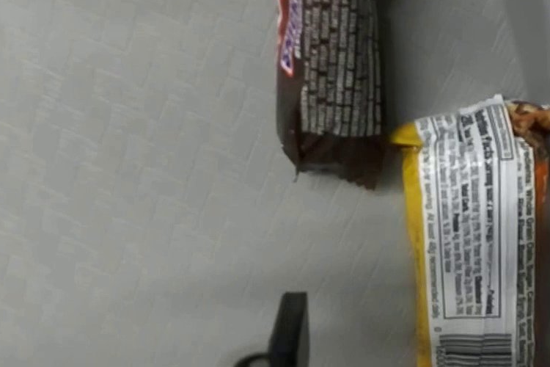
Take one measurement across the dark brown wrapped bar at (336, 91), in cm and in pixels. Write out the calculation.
Real size ≈ 3.2 cm
Edges: (276, 91), (383, 91)
Apparent size = 383 − 276 = 107 px
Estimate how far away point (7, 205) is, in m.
0.200
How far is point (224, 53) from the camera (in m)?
0.174
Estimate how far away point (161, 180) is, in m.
0.192
